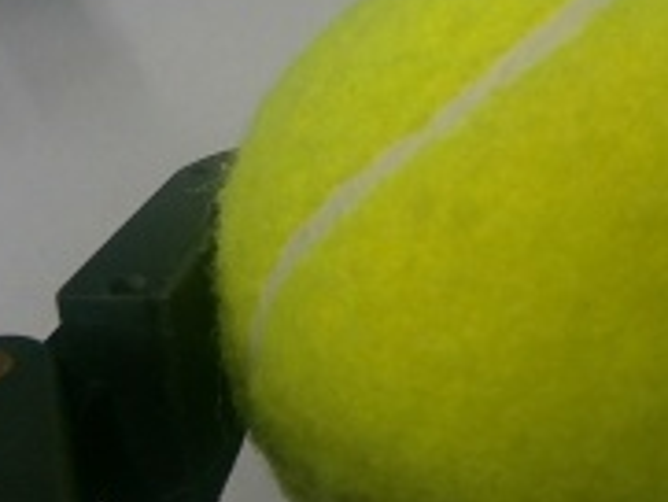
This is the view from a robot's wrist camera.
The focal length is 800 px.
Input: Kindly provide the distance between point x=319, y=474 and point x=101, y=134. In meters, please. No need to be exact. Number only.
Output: 0.16
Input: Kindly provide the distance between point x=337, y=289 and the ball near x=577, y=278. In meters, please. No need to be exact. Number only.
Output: 0.02
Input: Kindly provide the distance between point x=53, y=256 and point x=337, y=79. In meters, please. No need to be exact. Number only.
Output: 0.15
